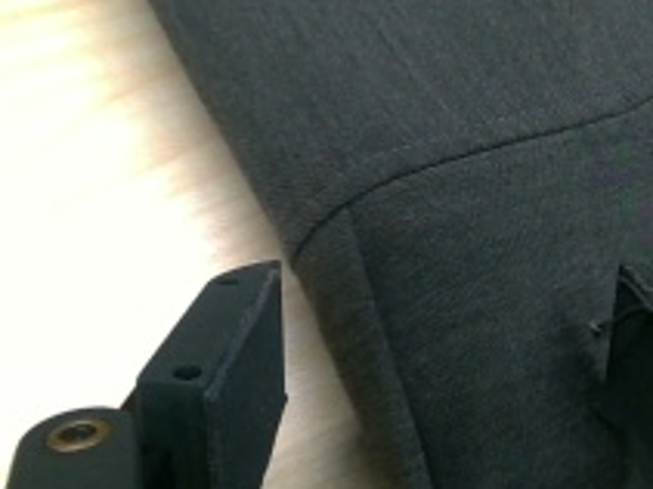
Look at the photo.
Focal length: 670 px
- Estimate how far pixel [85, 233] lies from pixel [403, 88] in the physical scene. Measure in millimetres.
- 74 mm.
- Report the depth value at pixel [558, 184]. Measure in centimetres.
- 13.4 cm.
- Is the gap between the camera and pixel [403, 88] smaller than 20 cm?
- Yes.
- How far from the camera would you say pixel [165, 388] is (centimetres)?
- 7.1 cm.
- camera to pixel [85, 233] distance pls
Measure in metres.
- 0.146 m.
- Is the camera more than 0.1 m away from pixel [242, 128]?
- Yes.
